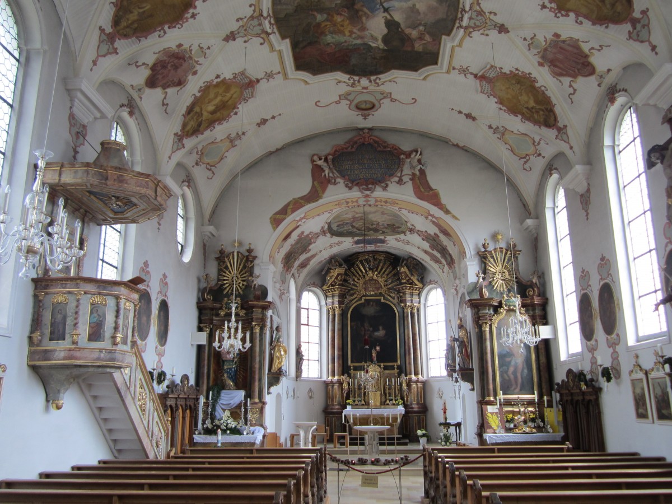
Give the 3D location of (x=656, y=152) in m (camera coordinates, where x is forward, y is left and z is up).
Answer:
(9.57, -5.15, 1.60)

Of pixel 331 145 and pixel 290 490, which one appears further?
pixel 331 145

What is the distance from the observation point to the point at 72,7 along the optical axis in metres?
9.81

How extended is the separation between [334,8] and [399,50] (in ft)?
7.42

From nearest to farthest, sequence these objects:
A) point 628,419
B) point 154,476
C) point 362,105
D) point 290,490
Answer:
1. point 290,490
2. point 154,476
3. point 628,419
4. point 362,105

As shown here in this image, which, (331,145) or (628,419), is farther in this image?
(331,145)

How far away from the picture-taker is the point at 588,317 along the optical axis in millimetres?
13742

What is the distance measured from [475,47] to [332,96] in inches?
173

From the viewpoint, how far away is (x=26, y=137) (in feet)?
29.2

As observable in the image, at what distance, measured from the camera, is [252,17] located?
496 inches

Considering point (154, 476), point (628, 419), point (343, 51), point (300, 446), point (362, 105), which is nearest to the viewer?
point (154, 476)

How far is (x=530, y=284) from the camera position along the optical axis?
16.9 m

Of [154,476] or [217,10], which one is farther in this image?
[217,10]

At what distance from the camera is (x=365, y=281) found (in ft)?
87.7

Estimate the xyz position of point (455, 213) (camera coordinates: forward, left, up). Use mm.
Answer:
(17922, -3587, 1156)

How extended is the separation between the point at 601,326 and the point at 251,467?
834 centimetres

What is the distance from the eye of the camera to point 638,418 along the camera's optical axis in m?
11.4

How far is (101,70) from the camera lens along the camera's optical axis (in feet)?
35.6

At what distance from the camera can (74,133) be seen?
33.8 feet

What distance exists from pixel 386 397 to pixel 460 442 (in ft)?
21.5

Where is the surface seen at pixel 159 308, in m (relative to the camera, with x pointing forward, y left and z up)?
(13.99, 4.15, -1.32)

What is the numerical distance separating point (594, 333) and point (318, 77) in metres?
9.14

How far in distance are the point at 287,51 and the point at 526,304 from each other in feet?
30.7
